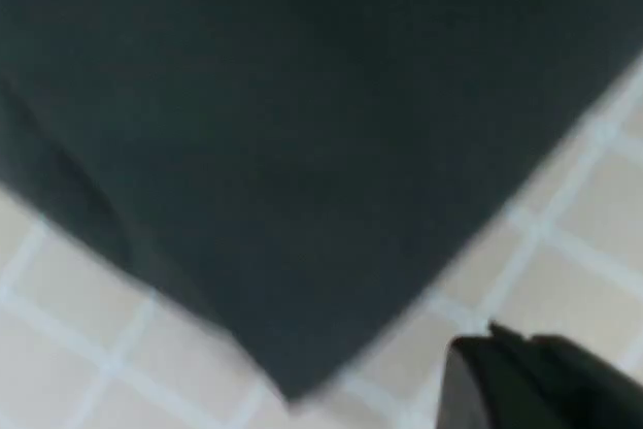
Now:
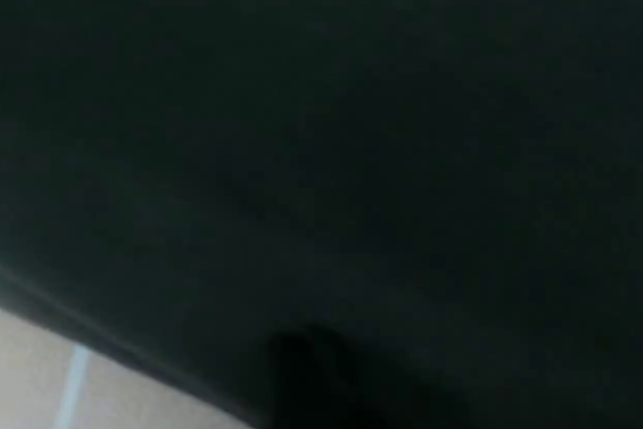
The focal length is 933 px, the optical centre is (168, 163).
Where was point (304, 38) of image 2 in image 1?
[155, 130]
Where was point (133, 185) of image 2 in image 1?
[71, 172]
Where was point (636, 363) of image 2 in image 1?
[246, 271]
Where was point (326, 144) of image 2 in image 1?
[154, 172]
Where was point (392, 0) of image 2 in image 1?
[191, 124]
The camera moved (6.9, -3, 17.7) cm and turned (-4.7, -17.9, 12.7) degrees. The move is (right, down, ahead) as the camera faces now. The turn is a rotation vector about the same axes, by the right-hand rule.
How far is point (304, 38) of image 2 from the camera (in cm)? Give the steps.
Match in image 1: (155, 130)
Lens distortion: small
With the camera's turn undone = (155, 130) rotated by (4.7, 17.9, -12.7) degrees = (437, 20)
Shift in x = 437 − 304 = 133 px
Pixels from centre = 437 − 168 = 269 px
Depth = (focal length × move right − pixels from centre × move ahead) / shift = (933 × 6.9 − 269 × 17.7) / 133 = (6437.7 − 4761.3) / 133 = 1676.4 / 133 = 12.6 cm
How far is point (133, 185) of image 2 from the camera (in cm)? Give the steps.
Match in image 1: (71, 172)
Lens distortion: small
With the camera's turn undone = (71, 172) rotated by (4.7, 17.9, -12.7) degrees = (359, 84)
Shift in x = 359 − 133 = 226 px
Pixels from centre = 359 − 168 = 191 px
Depth = (focal length × move right − pixels from centre × move ahead) / shift = (933 × 6.9 − 191 × 17.7) / 226 = (6437.7 − 3380.7) / 226 = 3057 / 226 = 13.5 cm
